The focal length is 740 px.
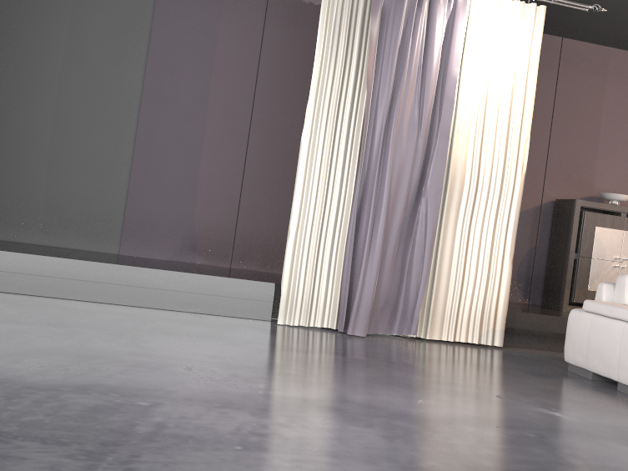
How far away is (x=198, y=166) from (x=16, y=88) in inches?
66.5

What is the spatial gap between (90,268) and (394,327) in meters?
2.38

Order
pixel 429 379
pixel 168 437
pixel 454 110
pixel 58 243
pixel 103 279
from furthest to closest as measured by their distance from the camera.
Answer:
1. pixel 58 243
2. pixel 454 110
3. pixel 103 279
4. pixel 429 379
5. pixel 168 437

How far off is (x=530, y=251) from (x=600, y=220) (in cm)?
72

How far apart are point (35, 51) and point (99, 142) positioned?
948mm

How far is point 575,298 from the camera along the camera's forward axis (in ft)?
23.2

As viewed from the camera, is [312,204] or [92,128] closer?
[312,204]

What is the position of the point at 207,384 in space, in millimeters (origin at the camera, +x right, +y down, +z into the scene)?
(-490, 684, 3416)

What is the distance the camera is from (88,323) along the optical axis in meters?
4.57

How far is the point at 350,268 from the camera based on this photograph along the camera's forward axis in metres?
5.60

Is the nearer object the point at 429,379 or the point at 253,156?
the point at 429,379

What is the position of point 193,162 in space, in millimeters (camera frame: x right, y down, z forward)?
(-1092, -655, 6625)

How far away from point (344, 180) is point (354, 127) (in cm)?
42

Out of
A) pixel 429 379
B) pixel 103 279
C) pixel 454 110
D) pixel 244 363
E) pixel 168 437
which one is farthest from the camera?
pixel 454 110

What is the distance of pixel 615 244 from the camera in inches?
281

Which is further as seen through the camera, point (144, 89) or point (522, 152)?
point (144, 89)

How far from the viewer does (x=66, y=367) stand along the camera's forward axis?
337 cm

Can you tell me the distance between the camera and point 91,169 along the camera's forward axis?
254 inches

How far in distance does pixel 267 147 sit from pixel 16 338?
3404 millimetres

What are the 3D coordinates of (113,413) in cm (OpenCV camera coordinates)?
(-74, 66, 275)

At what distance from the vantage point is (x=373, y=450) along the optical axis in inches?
109

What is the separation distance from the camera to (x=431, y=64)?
5.70m

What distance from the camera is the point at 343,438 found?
285cm
